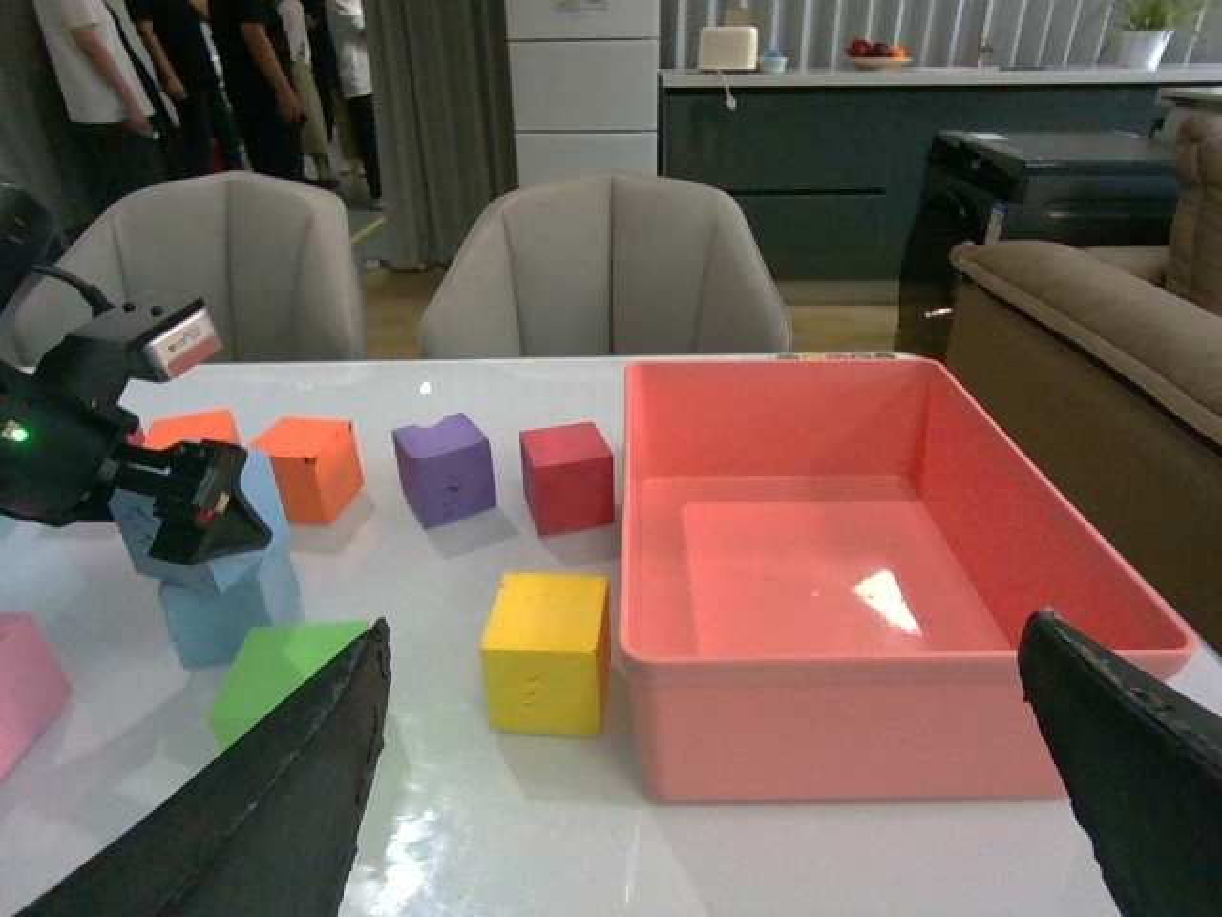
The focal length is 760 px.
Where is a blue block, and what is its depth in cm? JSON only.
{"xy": [210, 625], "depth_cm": 44.3}
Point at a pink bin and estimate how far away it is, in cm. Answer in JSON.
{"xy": [846, 545], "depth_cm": 55.7}
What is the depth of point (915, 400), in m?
0.605
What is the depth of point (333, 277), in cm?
97.0
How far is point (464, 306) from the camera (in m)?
0.977
